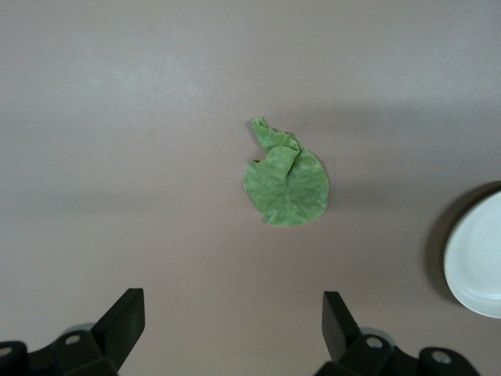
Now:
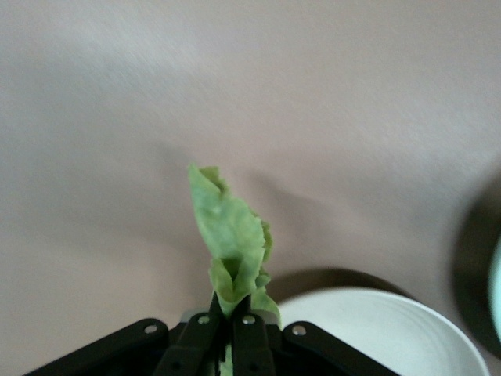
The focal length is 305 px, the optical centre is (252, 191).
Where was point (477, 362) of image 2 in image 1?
out of view
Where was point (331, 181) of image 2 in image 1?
[477, 138]
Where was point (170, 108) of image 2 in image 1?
[382, 129]
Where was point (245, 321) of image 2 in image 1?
on the gripper
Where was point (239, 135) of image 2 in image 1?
[422, 131]
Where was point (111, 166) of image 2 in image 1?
[353, 171]
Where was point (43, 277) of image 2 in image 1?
[320, 247]
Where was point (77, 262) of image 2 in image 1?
[339, 232]
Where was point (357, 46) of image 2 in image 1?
[477, 65]
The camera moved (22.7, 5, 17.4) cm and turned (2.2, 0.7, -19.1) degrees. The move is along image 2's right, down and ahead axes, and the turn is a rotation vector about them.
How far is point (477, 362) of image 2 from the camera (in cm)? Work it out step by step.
Same point in image 1: out of view, so can't triangulate
Estimated depth ≈ 19.3 cm
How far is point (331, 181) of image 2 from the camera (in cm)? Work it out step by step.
Same point in image 1: (477, 138)
Lens distortion: small
With the camera's turn undone = (477, 138) rotated by (-2.2, -0.7, 19.1) degrees = (474, 225)
Shift in x = 474 - 331 = 143 px
Pixels from centre = 474 - 252 = 222 px
Depth = (focal length · move right - pixels from centre · move ahead) / shift = (305 · 22.7 - 222 · 17.4) / 143 = (6923.5 - 3862.8) / 143 = 3060.7 / 143 = 21.4 cm
